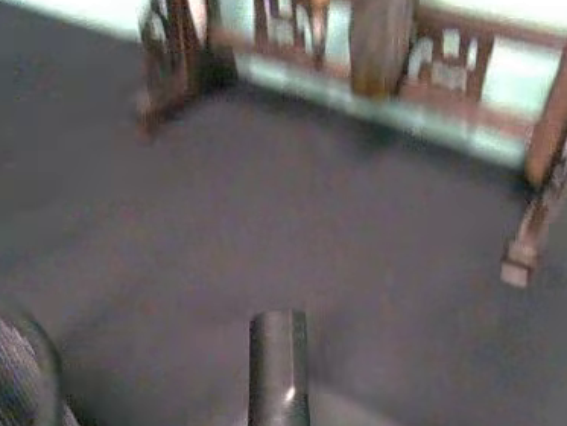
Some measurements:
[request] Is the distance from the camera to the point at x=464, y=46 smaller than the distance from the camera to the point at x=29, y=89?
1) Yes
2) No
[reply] 1
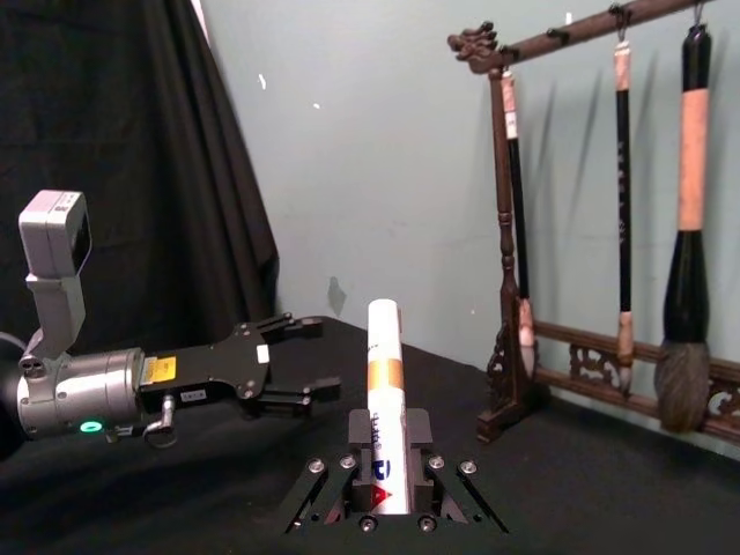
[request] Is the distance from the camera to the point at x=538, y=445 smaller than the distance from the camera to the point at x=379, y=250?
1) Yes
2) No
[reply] 1
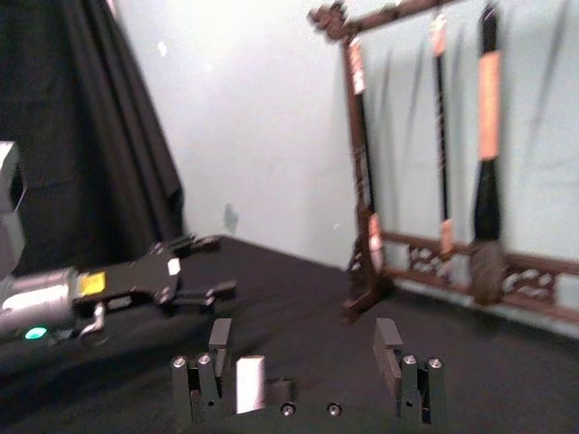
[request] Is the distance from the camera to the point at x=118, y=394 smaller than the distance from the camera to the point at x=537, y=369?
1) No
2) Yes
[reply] 1
